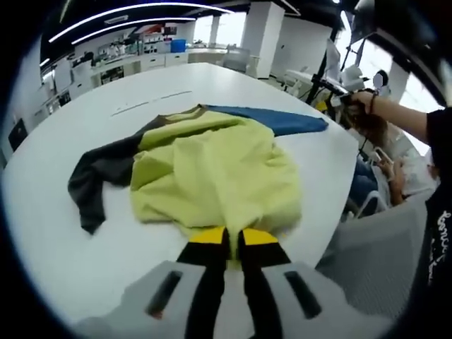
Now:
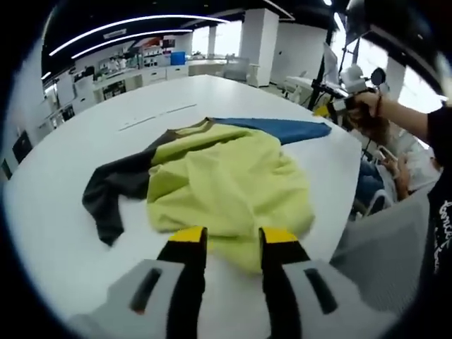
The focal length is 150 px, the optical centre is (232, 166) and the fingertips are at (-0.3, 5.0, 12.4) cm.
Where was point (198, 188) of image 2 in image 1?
[183, 176]
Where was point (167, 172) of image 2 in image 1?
[152, 159]
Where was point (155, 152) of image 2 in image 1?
[141, 137]
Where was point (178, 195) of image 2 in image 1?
[161, 184]
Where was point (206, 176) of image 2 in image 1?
[192, 165]
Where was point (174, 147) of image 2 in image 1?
[163, 133]
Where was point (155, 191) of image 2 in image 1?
[139, 178]
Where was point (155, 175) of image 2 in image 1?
[139, 161]
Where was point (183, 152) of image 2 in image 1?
[171, 139]
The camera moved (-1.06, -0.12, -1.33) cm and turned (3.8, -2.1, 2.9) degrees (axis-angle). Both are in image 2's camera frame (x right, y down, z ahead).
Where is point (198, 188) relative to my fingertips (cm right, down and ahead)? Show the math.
Match in image 1: (183, 176)
Lens distortion: small
With the camera's turn undone = (183, 176) rotated by (-3.8, 2.1, -2.9) degrees = (190, 188)
Parallax in x = 190 - 198 = -8 px, too small to triangulate
Estimated depth ≈ 21.8 cm
Right of the camera = (x - centre x) · depth / focal length = (198 - 232) · 21.8 / 150 = -4.9 cm
Down from the camera = (y - centre y) · depth / focal length = (188 - 166) · 21.8 / 150 = 3.2 cm
From the fingertips = (right, down, depth) - fingertips = (-4.9, 3.2, 21.8) - (-0.3, 5.0, 12.4) = (-4.6, -1.8, 9.4) cm
Between the fingers? no
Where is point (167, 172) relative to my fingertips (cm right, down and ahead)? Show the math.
Match in image 1: (152, 159)
Lens distortion: small
With the camera's turn undone = (152, 159) rotated by (-3.8, 2.1, -2.9) degrees = (159, 173)
Parallax in x = 159 - 167 = -8 px, too small to triangulate
Estimated depth ≈ 21.9 cm
Right of the camera ≈ -10.1 cm
Down from the camera ≈ 0.9 cm
From the fingertips = (right, down, depth) - fingertips = (-10.1, 0.9, 21.9) - (-0.3, 5.0, 12.4) = (-9.8, -4.1, 9.5) cm
Between the fingers? no
